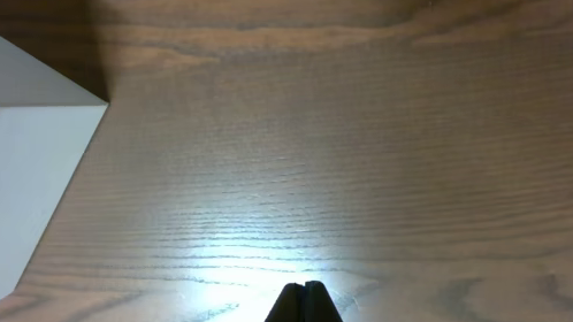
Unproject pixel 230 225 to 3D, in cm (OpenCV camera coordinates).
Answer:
(-4.4, 5.1, 29.5)

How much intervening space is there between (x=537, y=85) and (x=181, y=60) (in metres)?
0.257

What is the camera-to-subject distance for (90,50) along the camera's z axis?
0.934 ft

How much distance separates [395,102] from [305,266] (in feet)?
0.471

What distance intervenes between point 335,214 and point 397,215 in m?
0.048

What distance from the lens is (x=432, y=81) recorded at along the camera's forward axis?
0.265 meters

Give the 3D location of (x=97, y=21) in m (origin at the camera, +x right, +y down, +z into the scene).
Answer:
(-0.138, -0.102, 0.281)

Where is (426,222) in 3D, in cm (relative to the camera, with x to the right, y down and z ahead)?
(10.7, 4.7, 28.1)

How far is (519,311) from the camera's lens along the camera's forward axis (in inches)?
11.18

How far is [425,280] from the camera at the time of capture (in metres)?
0.287

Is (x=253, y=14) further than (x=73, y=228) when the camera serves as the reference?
No

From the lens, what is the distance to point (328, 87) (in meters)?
0.273

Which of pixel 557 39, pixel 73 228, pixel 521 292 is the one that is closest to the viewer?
pixel 557 39

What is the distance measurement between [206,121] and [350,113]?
107 mm

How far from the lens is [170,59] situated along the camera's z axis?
0.280 meters

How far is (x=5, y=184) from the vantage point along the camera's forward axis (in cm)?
21.6

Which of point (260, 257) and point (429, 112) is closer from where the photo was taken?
point (429, 112)

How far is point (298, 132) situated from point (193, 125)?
0.260ft

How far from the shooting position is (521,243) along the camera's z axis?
276 millimetres

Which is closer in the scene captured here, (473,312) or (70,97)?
(70,97)

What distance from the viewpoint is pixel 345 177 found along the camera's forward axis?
28.1cm

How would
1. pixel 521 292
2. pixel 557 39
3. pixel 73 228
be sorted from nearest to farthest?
pixel 557 39 < pixel 521 292 < pixel 73 228

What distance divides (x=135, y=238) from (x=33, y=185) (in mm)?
84
